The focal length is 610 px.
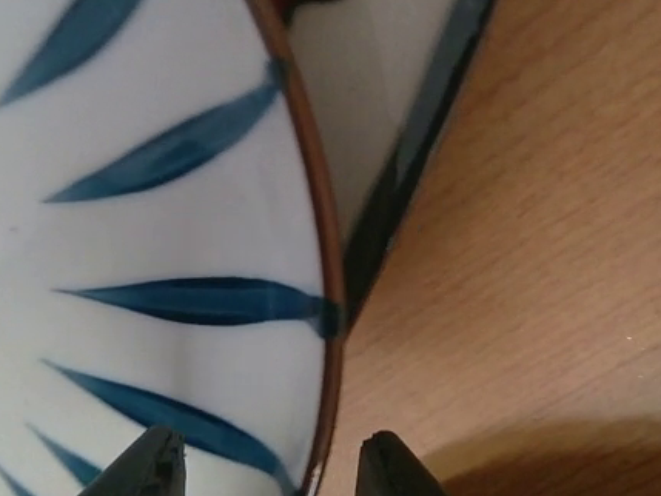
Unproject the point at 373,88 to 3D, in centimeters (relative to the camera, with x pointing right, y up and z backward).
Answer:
(0.6, 2.2, -8.4)

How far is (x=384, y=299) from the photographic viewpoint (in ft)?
0.371

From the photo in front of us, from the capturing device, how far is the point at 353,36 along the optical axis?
82mm

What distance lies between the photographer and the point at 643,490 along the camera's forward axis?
0.118 metres

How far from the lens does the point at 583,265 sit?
0.107 metres

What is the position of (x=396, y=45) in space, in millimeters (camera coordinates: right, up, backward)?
(9, 27, -82)

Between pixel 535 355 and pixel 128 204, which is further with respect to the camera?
pixel 535 355

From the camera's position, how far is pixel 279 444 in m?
0.096

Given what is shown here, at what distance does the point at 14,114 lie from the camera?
0.294 feet

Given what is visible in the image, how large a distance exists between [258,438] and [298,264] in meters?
0.032

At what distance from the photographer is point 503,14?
9.6 cm

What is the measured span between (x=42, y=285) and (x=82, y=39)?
0.042 m

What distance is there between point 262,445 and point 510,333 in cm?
4.9

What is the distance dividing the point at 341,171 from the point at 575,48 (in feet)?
0.138

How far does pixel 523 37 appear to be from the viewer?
97mm

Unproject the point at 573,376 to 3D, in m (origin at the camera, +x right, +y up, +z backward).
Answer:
(0.044, -0.023, -0.113)

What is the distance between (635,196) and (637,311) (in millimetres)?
20

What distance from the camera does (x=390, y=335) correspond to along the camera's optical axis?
0.115 m

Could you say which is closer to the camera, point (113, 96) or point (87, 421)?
point (113, 96)

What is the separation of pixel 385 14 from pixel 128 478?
0.069m
